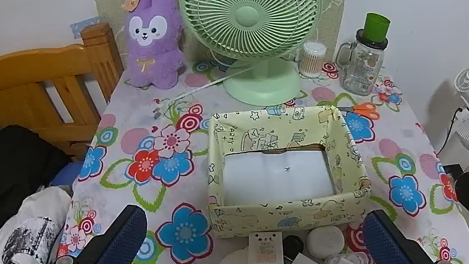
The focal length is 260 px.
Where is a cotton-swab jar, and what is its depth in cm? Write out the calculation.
Position in the image: (313, 60)
Endpoints: (307, 78), (315, 41)
Apparent size = √((315 - 307)² + (78 - 41)²) = 38 px
Physical size ≈ 9.0 cm
Depth = focal length · physical size / apparent size = 260 · 9.0 / 38 = 61.6 cm
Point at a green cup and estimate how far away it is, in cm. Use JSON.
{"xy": [376, 27], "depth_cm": 44.7}
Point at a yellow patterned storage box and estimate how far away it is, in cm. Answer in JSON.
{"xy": [284, 210], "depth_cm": 28.4}
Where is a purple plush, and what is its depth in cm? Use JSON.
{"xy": [152, 40], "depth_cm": 48.7}
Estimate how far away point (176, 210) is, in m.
0.371
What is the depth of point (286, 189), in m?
0.395
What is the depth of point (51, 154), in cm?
72.1
